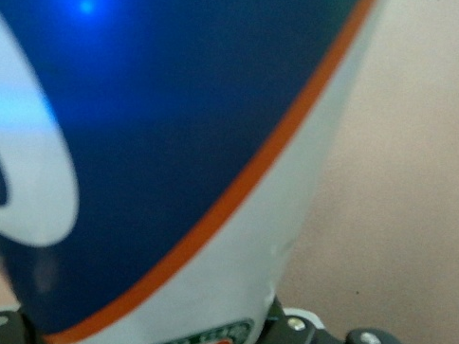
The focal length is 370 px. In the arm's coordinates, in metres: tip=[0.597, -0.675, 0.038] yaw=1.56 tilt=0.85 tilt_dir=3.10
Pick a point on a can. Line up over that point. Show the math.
Can: at (161, 115)
Spot straight below the gripper: (161, 325)
Error right in the image ≈ 0.005 m
Error up in the image ≈ -0.016 m (measured parallel to the ground, though from here the point appears above the landing spot)
Image right, in the arm's axes = (cos(yaw), sin(yaw)) = (cos(1.56), sin(1.56)) = (0.011, 1.000)
Image up, in the arm's axes = (-sin(yaw), cos(yaw)) = (-1.000, 0.011)
Move = error right × image right + error up × image up = 0.005 × (0.011, 1.000) + (-0.016) × (-1.000, 0.011) = (0.016, 0.005) m
New position = tip + move = (0.597, -0.675) + (0.016, 0.005) = (0.613, -0.670) m
Length of the move = √(0.016² + 0.005²) = 0.017 m
Lined up to begin with (within 0.02 m)? 0.017 < 0.02, so yes
